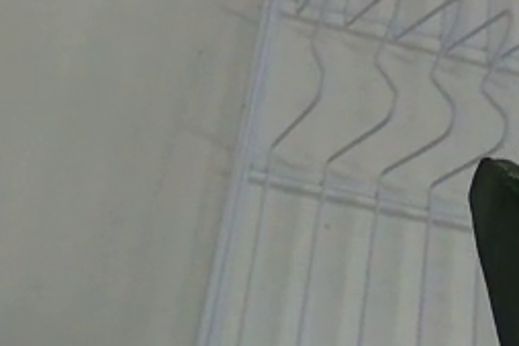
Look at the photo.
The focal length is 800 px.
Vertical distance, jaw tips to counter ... 10.6 in
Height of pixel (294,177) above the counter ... 0.0 in
